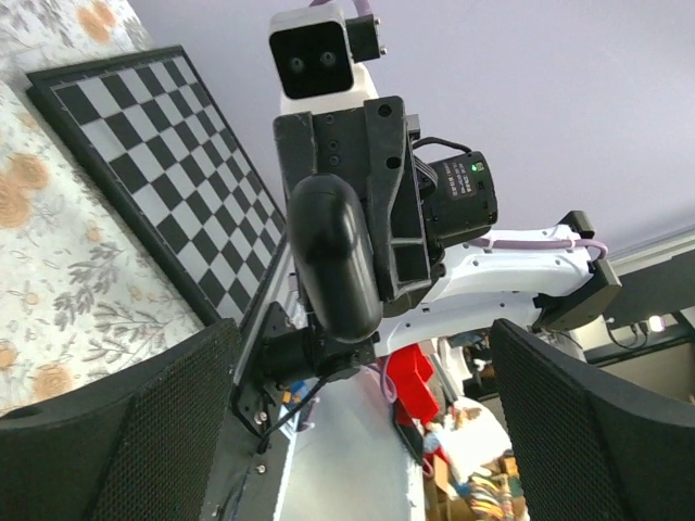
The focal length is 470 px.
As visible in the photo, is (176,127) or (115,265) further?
(176,127)

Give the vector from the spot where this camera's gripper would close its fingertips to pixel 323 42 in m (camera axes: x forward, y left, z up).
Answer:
(0.104, 0.019, 0.138)

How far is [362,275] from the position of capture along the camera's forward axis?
158 mm

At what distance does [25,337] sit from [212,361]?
0.277m

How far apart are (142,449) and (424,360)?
3.273 ft

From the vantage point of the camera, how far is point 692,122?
703mm

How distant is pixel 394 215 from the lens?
9.76 inches

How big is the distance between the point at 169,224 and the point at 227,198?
0.140 metres

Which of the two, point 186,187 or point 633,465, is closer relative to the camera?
point 633,465

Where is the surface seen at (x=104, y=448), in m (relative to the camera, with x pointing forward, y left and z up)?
(0.076, 0.039, -0.030)

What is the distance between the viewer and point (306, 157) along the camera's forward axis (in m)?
0.240

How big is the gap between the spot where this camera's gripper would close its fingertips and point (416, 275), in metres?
0.096

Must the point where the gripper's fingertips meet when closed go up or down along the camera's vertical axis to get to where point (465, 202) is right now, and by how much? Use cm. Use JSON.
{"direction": "up", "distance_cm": 6.1}

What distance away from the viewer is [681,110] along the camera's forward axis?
0.693 metres

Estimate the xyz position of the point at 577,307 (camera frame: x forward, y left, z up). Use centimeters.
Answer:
(47.3, -24.0, -4.9)

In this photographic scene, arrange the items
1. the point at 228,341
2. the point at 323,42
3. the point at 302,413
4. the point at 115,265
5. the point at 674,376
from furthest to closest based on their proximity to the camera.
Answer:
the point at 674,376 > the point at 302,413 > the point at 115,265 > the point at 323,42 > the point at 228,341

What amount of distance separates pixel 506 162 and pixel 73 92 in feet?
1.974

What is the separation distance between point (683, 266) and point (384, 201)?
92.6 centimetres

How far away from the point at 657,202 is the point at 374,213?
778mm

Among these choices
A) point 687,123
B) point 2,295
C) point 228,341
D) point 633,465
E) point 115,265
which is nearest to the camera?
point 633,465

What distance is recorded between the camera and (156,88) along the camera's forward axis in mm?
564

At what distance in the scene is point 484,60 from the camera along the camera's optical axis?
67.8cm

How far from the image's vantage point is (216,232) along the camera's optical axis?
566 mm

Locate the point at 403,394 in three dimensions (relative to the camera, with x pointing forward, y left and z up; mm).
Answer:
(1000, -122, -290)

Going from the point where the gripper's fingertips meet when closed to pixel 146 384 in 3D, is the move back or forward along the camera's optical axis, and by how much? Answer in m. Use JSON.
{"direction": "back", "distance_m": 0.058}

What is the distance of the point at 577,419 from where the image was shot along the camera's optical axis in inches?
3.39
